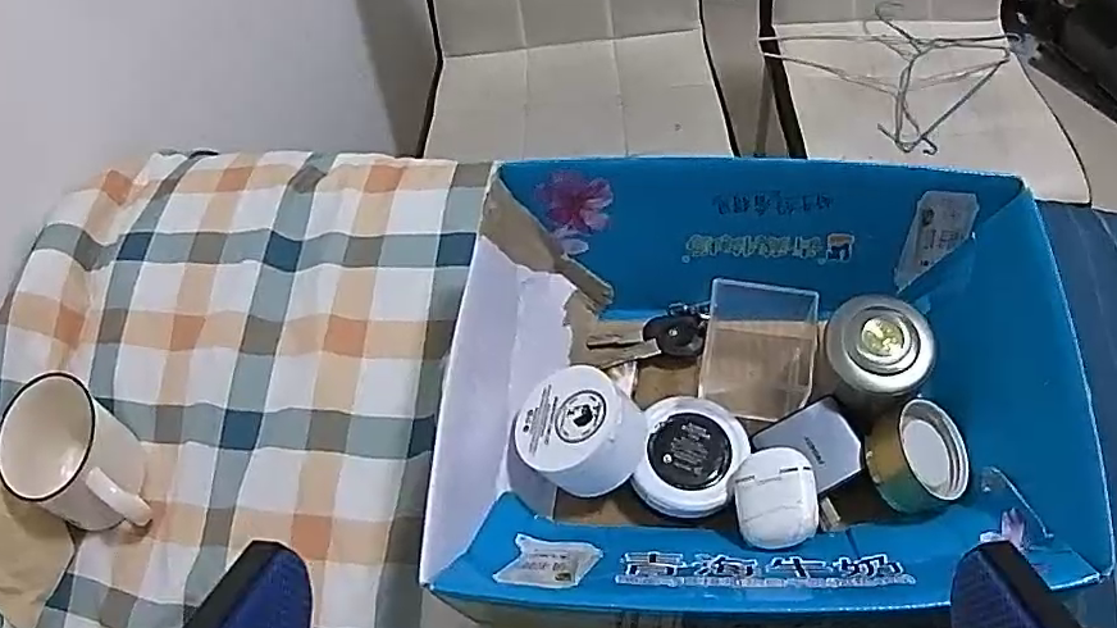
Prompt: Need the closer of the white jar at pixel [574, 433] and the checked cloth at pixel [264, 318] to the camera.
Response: The white jar is nearer the lens.

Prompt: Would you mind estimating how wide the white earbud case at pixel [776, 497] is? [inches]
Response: Looks like 1.7 in.

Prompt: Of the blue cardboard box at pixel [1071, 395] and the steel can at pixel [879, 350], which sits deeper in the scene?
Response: The steel can is further.

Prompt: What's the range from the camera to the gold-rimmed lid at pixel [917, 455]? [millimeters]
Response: That's 412 mm.

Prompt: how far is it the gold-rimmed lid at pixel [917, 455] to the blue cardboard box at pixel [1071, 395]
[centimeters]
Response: approx 9.3 cm

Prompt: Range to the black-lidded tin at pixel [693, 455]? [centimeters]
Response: Somewhere near 43.8 cm.

